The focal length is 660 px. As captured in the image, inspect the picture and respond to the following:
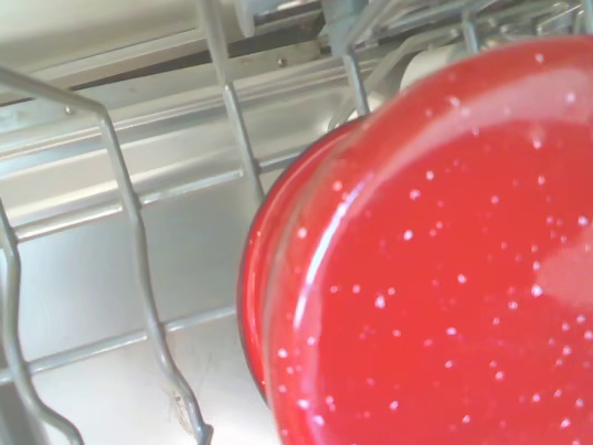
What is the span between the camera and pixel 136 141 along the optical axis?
17.48 inches

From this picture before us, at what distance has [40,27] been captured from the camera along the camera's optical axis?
45.5 centimetres

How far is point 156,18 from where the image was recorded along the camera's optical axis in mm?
508

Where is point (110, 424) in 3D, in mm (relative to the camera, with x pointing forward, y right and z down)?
(461, -129, 141)

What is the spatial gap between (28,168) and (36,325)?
4.15 inches

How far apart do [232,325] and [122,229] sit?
0.351ft

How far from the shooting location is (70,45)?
51.5 cm

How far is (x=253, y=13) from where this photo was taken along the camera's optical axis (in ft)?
0.665

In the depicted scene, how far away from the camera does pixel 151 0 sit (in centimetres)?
46.4

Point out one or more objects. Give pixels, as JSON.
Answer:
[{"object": "mug", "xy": [462, 284]}]

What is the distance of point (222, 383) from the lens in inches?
19.22

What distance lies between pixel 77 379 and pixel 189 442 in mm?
92

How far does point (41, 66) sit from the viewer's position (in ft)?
1.776

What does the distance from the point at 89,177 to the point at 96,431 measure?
175mm

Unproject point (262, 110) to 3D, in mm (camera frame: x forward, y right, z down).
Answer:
(475, -24, -80)
